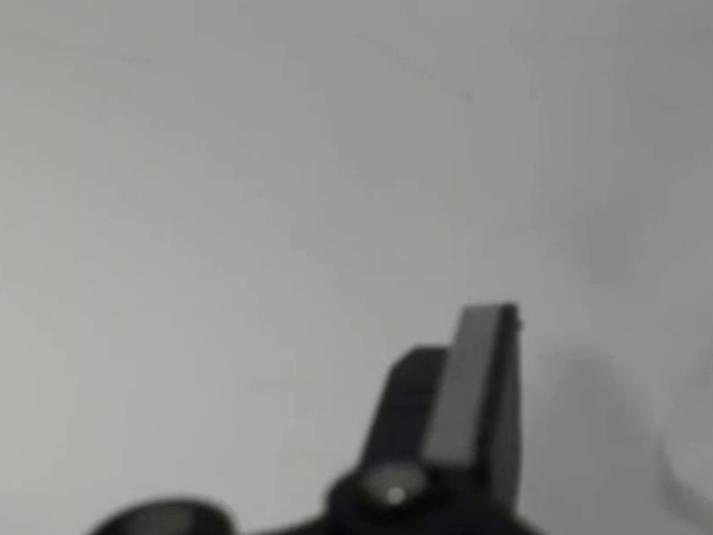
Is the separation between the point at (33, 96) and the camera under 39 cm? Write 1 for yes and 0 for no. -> 1
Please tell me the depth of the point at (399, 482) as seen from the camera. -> 11.6 cm
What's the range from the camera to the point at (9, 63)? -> 20.3 cm
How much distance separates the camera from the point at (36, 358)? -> 20.6 cm
